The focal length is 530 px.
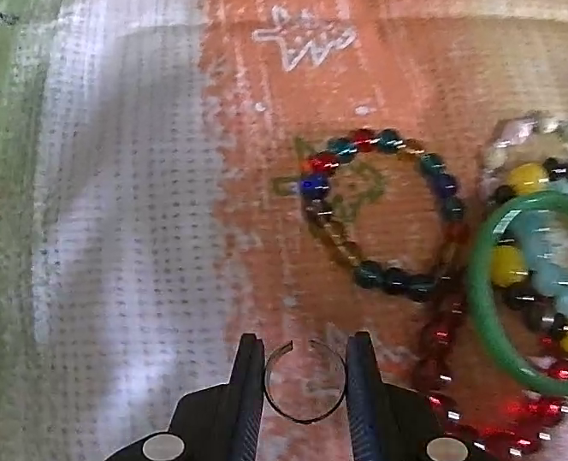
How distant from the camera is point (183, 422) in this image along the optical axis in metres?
0.09

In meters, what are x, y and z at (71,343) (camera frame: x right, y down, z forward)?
(-0.067, 0.036, 0.154)

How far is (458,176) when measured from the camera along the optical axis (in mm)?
192

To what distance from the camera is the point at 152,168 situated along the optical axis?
178mm

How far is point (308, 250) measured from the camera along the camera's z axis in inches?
6.89

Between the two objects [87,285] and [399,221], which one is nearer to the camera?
[87,285]

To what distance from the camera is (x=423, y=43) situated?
21.2 centimetres

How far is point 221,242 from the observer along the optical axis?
0.17 meters

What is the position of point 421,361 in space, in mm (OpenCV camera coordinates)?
(44, 42, 162)

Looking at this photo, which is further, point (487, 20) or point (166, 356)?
point (487, 20)

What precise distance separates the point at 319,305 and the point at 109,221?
75 mm

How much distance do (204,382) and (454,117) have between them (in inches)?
5.46

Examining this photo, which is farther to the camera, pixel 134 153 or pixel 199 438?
pixel 134 153

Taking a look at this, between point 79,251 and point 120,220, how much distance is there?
1.7 cm

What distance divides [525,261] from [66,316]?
15.5 centimetres

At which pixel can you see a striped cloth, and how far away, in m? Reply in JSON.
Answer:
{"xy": [141, 1], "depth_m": 0.208}

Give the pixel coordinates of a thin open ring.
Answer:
(303, 387)

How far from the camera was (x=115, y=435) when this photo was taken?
0.14 m

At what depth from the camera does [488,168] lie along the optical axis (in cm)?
19.3

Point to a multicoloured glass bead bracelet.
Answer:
[380,207]
